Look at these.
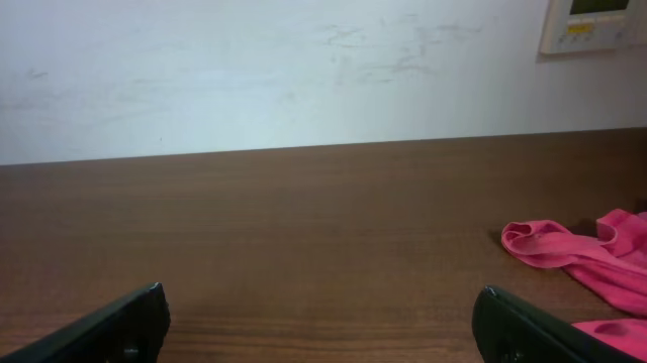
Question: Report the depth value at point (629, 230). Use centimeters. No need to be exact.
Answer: 32 cm.

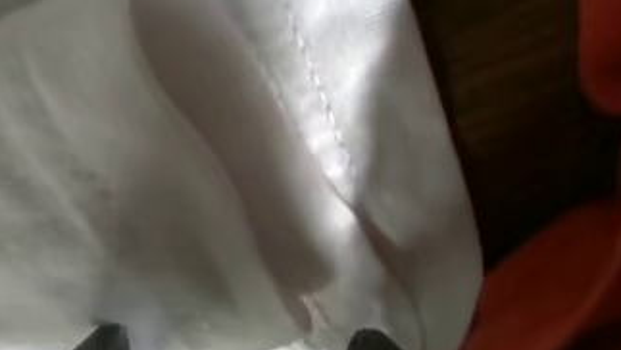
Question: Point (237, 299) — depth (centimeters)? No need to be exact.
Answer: 9 cm.

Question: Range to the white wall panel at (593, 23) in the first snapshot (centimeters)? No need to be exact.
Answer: 51 cm.

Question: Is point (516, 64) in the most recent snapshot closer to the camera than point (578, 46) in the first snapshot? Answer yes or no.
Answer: Yes.

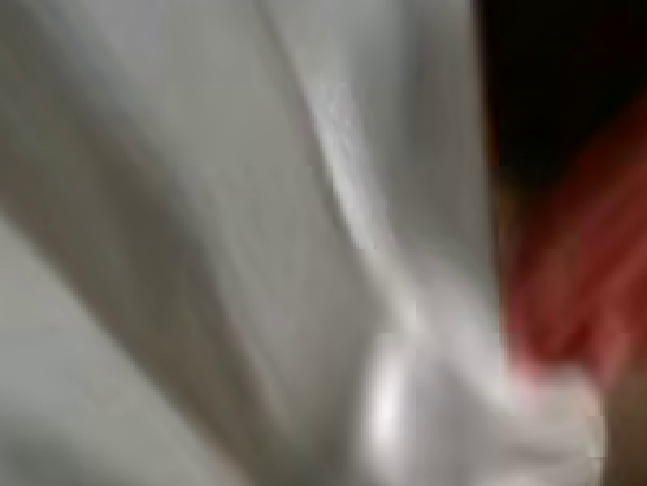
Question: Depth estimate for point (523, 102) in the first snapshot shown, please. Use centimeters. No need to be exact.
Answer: 58 cm.

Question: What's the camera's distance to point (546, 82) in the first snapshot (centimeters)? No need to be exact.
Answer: 56 cm.

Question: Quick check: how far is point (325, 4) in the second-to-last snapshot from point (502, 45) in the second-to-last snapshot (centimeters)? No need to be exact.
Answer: 2 cm.

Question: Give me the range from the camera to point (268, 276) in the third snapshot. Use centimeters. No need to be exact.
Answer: 10 cm.

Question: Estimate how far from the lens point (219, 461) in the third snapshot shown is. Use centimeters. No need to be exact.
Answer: 11 cm.

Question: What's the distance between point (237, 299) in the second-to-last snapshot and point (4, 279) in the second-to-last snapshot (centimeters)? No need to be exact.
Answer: 4 cm.

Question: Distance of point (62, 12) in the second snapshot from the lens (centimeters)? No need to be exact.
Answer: 8 cm.

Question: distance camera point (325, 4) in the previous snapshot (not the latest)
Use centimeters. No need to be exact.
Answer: 8 cm.

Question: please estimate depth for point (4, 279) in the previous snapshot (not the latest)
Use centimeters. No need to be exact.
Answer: 9 cm.

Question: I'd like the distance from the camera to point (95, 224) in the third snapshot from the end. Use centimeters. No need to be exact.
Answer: 46 cm.

